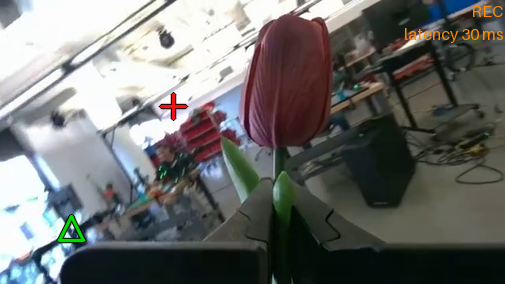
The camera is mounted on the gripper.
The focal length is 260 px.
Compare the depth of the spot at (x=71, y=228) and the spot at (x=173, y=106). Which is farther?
The spot at (x=173, y=106).
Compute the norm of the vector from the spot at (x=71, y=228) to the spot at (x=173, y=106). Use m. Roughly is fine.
About 2.4 meters.
